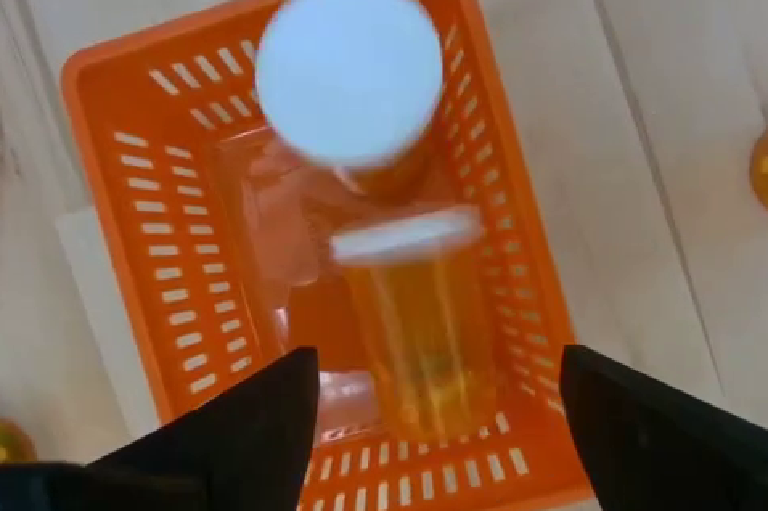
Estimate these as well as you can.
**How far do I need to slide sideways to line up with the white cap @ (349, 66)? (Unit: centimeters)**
2.2 cm to the left

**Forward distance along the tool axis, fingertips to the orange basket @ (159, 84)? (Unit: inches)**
2.7 in

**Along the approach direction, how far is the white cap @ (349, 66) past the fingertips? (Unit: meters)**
0.037 m

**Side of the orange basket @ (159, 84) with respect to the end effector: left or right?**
Left

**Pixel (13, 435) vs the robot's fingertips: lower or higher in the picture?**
Lower

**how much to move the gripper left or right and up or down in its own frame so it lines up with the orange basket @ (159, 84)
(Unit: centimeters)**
8.1 cm to the left and 5.7 cm up

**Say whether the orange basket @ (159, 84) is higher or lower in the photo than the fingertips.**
Higher

